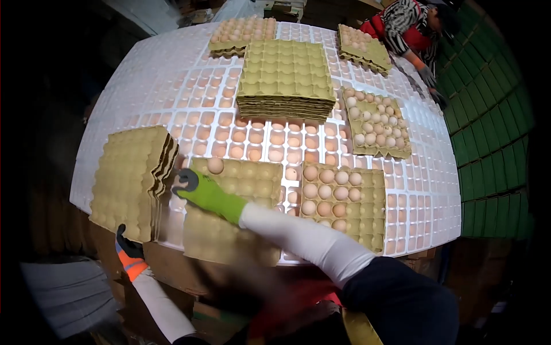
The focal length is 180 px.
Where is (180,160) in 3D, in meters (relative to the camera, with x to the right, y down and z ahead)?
(-0.309, -0.041, 0.536)

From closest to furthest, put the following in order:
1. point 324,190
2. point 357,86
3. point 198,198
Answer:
point 198,198
point 324,190
point 357,86

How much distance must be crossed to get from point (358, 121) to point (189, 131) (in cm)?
60.1

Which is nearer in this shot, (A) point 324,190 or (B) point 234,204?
(B) point 234,204

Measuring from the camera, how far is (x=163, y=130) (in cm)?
38.9

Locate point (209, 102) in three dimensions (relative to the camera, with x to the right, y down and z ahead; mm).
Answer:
(-238, -265, 604)

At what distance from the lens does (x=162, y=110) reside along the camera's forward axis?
1.895 ft

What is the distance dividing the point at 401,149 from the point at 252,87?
1.894ft

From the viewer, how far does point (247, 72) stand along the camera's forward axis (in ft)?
1.514

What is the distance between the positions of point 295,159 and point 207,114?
13.92 inches

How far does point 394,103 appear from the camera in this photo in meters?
0.591

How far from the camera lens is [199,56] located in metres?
0.660

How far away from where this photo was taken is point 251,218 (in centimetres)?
31.6

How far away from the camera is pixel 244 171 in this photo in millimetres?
485

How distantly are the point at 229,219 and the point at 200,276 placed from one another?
117.0cm

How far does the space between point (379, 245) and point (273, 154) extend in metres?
0.459

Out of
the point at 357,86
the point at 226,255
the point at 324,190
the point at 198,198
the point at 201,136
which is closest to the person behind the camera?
the point at 198,198

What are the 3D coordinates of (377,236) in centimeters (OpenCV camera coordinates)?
(33.4, 20.1, 45.8)

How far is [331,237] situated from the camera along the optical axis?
0.922ft

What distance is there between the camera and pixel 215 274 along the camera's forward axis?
1.115 metres

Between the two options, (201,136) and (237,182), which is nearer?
(237,182)

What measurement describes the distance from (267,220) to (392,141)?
0.541 meters

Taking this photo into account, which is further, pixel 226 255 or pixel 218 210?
pixel 226 255
